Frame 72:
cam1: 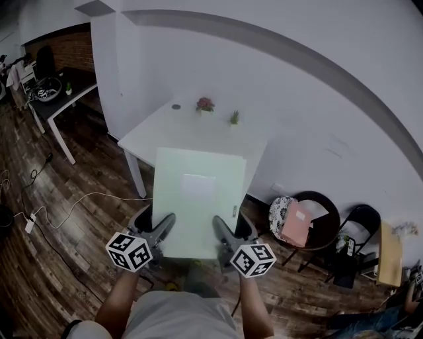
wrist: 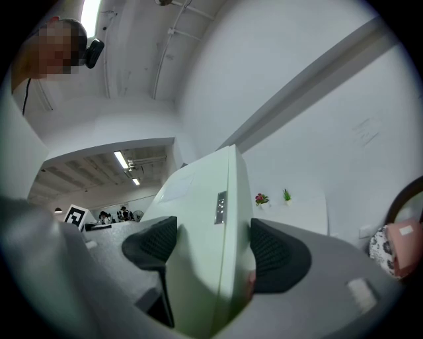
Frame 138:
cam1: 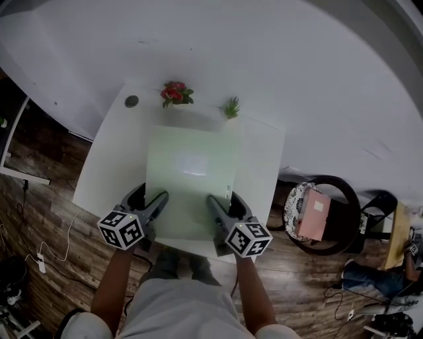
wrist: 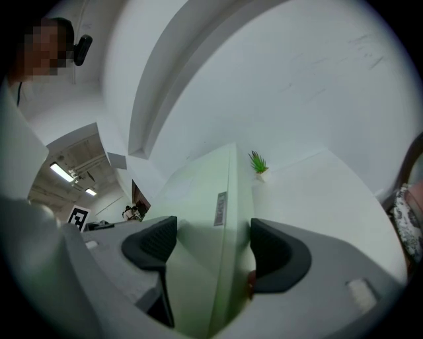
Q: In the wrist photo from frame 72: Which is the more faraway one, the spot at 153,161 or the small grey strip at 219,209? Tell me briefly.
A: The more distant is the spot at 153,161.
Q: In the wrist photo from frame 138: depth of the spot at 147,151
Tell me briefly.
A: I'd say 3.1 ft.
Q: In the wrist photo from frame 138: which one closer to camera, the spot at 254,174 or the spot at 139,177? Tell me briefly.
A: That's the spot at 254,174.
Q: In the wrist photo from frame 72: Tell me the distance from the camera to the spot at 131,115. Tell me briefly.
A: I'd estimate 4.4 ft.
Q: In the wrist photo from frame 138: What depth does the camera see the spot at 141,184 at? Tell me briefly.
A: Roughly 3.0 ft.
